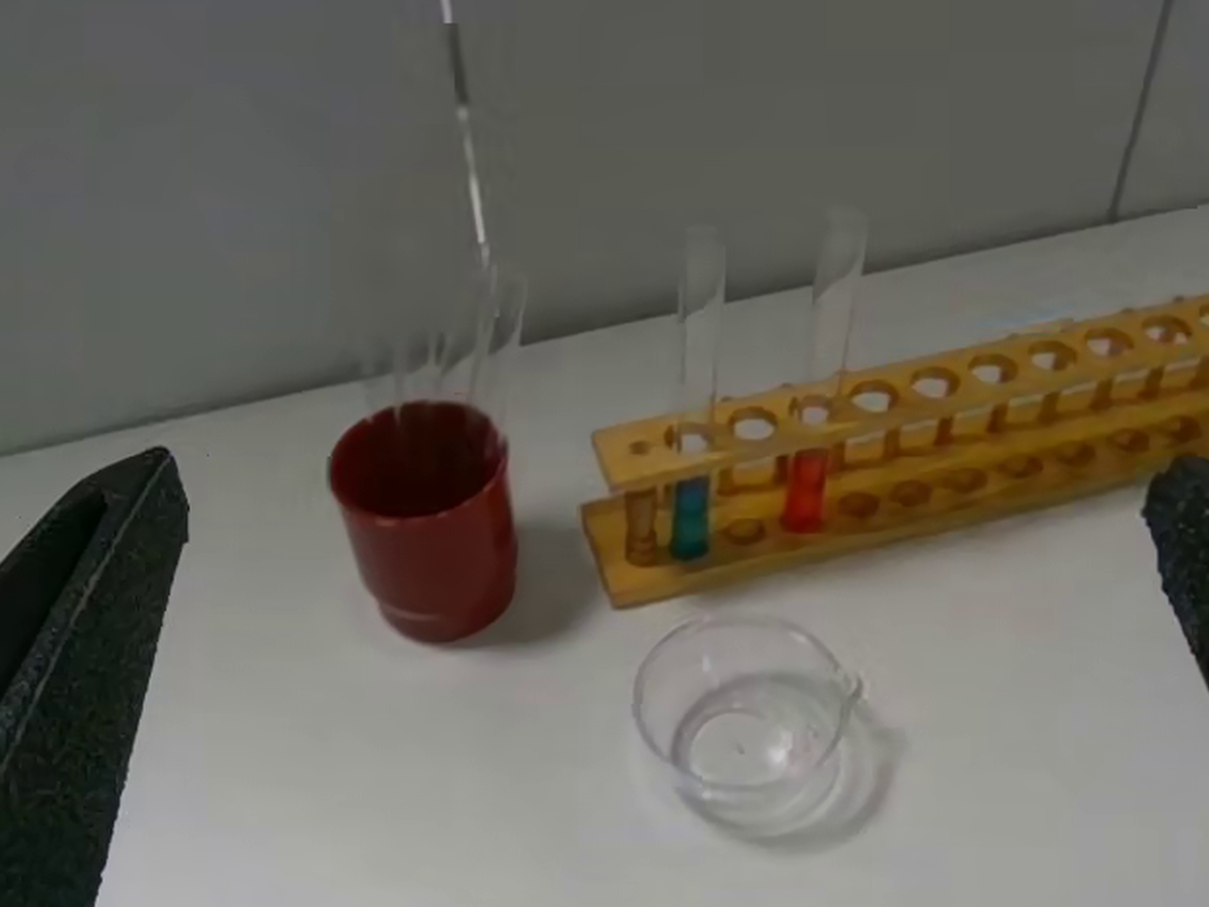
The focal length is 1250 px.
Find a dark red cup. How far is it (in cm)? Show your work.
Position in the image: (418, 459)
Edges: (398, 407), (473, 631)
Apparent span = √((473 - 398)² + (631 - 407)²) = 236 px
True span ≈ 11.0 cm
Distance from the camera = focal length × true span / apparent span = 1250 × 11.0 / 236 = 58.3 cm
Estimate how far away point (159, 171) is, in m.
0.637
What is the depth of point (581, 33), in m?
0.635
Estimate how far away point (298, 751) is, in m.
0.555
